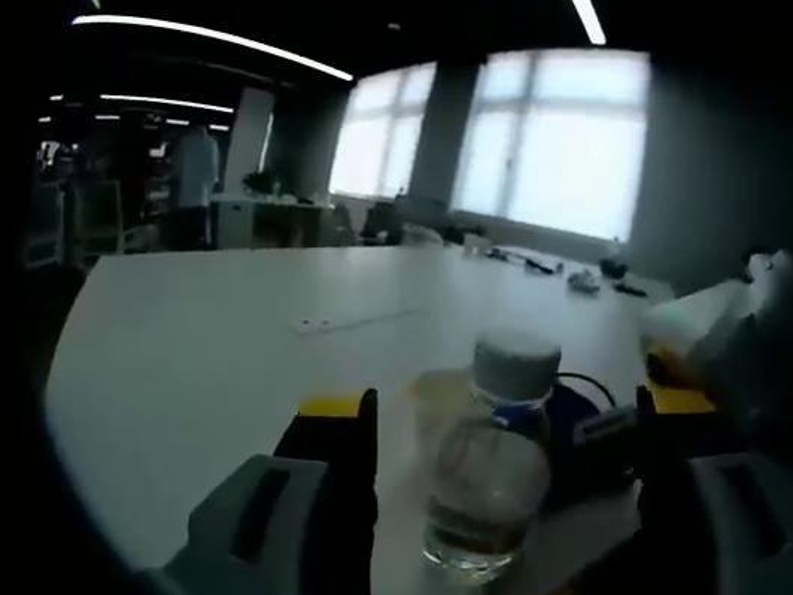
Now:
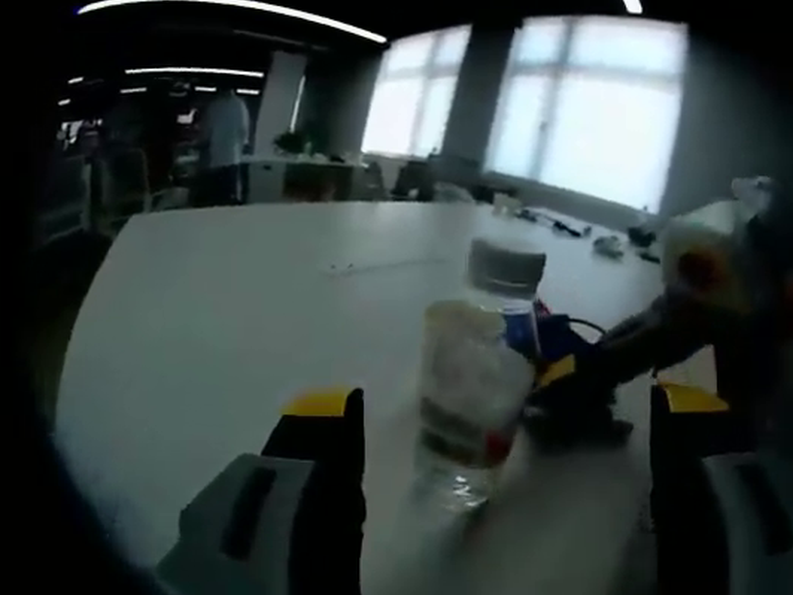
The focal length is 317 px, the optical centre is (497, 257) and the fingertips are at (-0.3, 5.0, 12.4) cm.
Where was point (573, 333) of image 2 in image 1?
[565, 387]
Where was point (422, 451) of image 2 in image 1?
[433, 538]
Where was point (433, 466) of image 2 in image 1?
[444, 550]
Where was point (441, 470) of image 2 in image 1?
[454, 557]
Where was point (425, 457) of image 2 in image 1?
[436, 543]
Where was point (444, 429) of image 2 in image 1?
[455, 527]
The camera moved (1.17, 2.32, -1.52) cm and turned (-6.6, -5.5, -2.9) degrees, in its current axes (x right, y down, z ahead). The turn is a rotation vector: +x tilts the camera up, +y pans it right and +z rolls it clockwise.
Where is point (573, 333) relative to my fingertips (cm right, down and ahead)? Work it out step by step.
Match in image 1: (565, 387)
Lens distortion: too large to triangulate
Depth ≈ 33.3 cm
Right of the camera ≈ 8.3 cm
Down from the camera ≈ 8.3 cm
From the fingertips = (right, down, depth) - fingertips = (8.3, 8.3, 33.3) - (-0.3, 5.0, 12.4) = (8.6, 3.3, 20.9) cm
If I closed now, would that point be between the fingertips? no
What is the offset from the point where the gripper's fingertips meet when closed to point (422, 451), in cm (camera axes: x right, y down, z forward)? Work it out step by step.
Match in image 1: (433, 538)
Lens distortion: too large to triangulate
Depth ≈ 14.3 cm
Right of the camera ≈ -4.0 cm
Down from the camera ≈ 10.3 cm
From the fingertips = (right, down, depth) - fingertips = (-4.0, 10.3, 14.3) - (-0.3, 5.0, 12.4) = (-3.7, 5.3, 1.9) cm
If I closed now, would that point be between the fingertips? no
